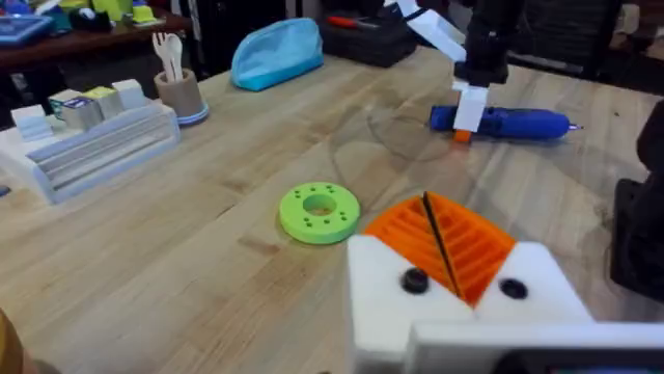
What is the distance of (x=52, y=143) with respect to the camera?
0.435 meters

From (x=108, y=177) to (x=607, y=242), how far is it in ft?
1.934

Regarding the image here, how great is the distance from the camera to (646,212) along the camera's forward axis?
1.219 feet

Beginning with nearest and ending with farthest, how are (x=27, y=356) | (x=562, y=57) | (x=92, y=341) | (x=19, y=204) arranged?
(x=27, y=356)
(x=92, y=341)
(x=19, y=204)
(x=562, y=57)

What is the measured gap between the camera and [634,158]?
55.2cm

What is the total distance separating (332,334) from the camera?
12.41 inches

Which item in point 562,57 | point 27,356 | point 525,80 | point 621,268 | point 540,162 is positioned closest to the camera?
point 27,356

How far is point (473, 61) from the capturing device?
0.497 m

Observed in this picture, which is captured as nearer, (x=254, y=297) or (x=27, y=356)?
(x=27, y=356)

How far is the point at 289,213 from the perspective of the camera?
406mm

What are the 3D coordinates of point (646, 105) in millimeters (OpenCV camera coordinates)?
(590, -158, 701)

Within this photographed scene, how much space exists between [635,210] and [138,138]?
592 millimetres

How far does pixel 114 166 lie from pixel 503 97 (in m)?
0.662

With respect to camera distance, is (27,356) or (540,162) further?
(540,162)

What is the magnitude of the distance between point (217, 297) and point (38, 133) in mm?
305

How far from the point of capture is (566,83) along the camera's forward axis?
0.775 m

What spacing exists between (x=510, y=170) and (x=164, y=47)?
53.4 centimetres

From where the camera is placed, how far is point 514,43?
484mm

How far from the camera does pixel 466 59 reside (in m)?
0.504

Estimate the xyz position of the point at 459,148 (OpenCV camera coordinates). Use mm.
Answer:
(192, -63, 559)

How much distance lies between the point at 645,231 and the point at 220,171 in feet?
1.575

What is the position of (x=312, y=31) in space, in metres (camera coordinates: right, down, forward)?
(-0.033, -0.323, 0.768)

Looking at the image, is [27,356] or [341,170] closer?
[27,356]
